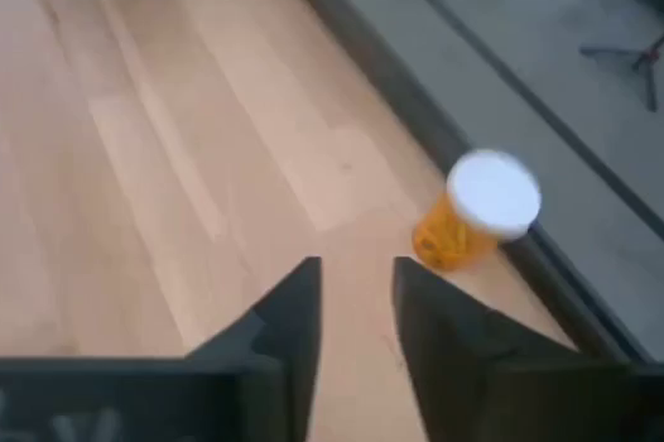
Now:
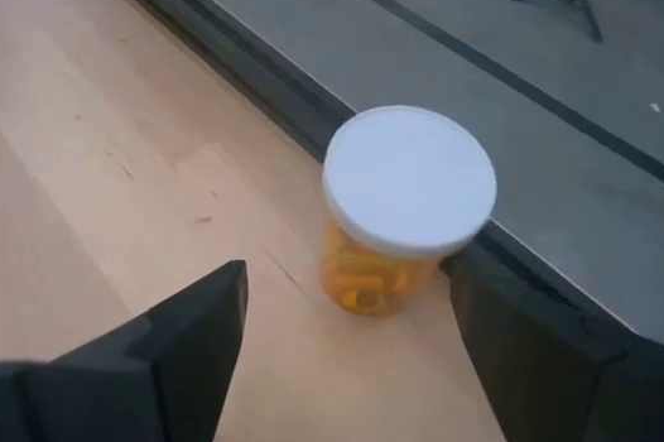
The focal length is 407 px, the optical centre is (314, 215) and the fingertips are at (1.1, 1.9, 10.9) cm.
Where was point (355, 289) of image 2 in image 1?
[433, 246]
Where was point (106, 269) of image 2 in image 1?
[289, 179]
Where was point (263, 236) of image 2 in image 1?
[385, 190]
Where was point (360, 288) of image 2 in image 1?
[438, 246]
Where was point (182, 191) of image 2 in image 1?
[336, 146]
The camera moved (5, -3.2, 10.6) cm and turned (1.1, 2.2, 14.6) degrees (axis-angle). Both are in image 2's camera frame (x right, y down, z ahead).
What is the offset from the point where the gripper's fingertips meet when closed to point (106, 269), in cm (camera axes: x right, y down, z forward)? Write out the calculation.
In image 1: (289, 179)
Lens distortion: small
Corrected for the turn = (289, 179) rotated by (-1.1, -2.2, -14.6) degrees = (266, 196)
Parallax in x = 266 - 106 = 160 px
Pixels from centre = 266 - 314 = -48 px
Depth = (focal length · move right - pixels from centre · move ahead) / parallax = (407 · 5 - (-48) · 10.6) / 160 = (2035 - (-508.8)) / 160 = 2543.8 / 160 = 15.9 cm
Right of the camera = (x - centre x) · depth / focal length = (106 - 314) · 15.9 / 407 = -8.1 cm
Down from the camera = (y - centre y) · depth / focal length = (269 - 215) · 15.9 / 407 = 2.1 cm
Offset = (right, down, depth) - fingertips = (-8.1, 2.1, 15.9) - (1.1, 1.9, 10.9) = (-9.2, 0.2, 5.0) cm
Is that point where the fingertips would close? no
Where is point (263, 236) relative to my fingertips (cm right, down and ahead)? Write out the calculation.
In image 1: (385, 190)
Lens distortion: small
Corrected for the turn = (385, 190) rotated by (-1.1, -2.2, -14.6) degrees = (362, 183)
Parallax in x = 362 - 263 = 99 px
Pixels from centre = 362 - 314 = 48 px
Depth = (focal length · move right - pixels from centre · move ahead) / parallax = (407 · 5 - 48 · 10.6) / 99 = (2035 - 508.8) / 99 = 1526.2 / 99 = 15.4 cm
Right of the camera = (x - centre x) · depth / focal length = (263 - 314) · 15.4 / 407 = -1.9 cm
Down from the camera = (y - centre y) · depth / focal length = (236 - 215) · 15.4 / 407 = 0.8 cm
Offset = (right, down, depth) - fingertips = (-1.9, 0.8, 15.4) - (1.1, 1.9, 10.9) = (-3.0, -1.1, 4.5) cm
Is that point where the fingertips would close? no
